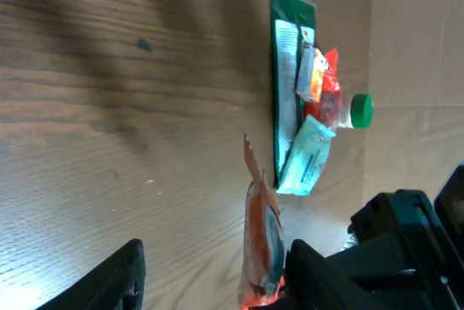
Along where the gripper points, the separation between its tips and the packet near (309, 153) is 33 centimeters.
Lining my fingers up with the packet near (309, 153) takes a sideways move of 16 centimeters right.
